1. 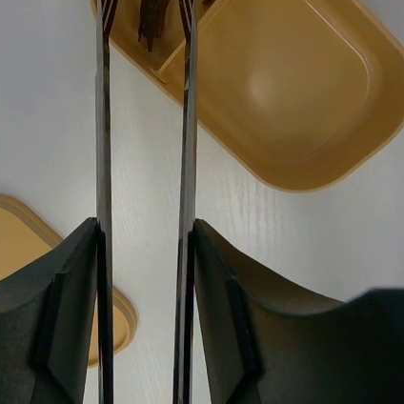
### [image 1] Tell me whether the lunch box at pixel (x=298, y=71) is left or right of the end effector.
Right.

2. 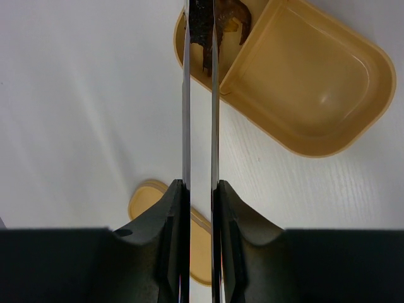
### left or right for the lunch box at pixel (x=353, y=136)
Right.

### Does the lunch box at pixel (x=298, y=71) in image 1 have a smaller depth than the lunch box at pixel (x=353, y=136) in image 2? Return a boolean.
False

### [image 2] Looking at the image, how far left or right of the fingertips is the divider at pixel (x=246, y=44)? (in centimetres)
Right by 3.9 cm.

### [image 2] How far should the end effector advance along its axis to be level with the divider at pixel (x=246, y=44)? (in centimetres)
Approximately 13.4 cm.

